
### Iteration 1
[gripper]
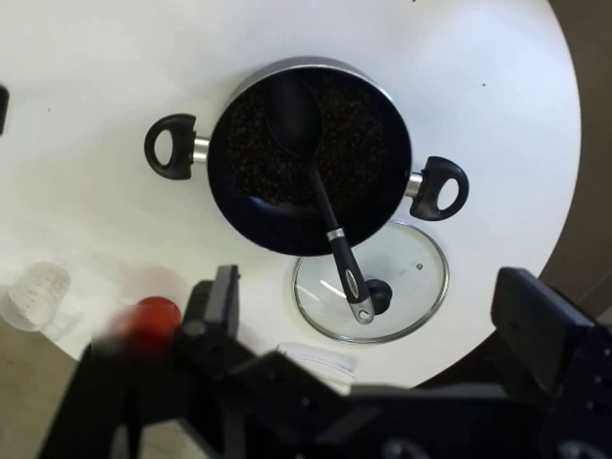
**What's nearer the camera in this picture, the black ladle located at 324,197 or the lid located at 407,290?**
The black ladle

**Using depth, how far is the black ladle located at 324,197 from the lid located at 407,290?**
0.261 metres

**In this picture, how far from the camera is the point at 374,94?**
0.572 metres

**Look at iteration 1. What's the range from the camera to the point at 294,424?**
0.081 metres


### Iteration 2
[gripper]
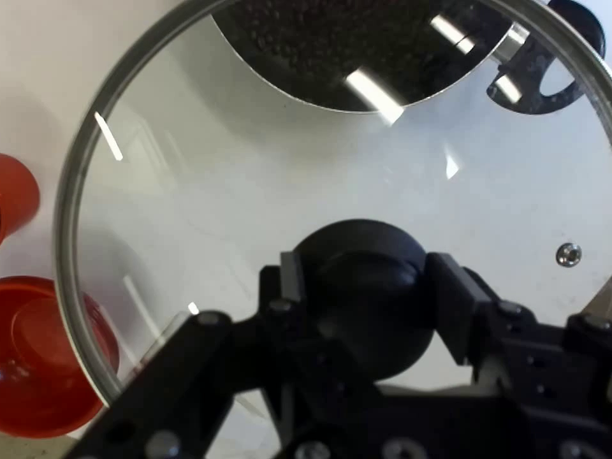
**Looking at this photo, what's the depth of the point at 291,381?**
0.101 metres

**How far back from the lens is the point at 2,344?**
0.466 metres

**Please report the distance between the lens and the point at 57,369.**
0.487 metres

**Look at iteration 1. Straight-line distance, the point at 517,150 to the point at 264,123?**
0.349 metres

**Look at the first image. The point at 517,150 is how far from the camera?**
0.665 metres

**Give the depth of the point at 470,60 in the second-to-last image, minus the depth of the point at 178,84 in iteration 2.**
0.178 metres

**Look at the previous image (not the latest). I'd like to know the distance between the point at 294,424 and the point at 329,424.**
0.006 metres

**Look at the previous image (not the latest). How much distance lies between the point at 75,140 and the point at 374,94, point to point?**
0.407 metres

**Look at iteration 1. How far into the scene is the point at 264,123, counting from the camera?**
0.624 metres

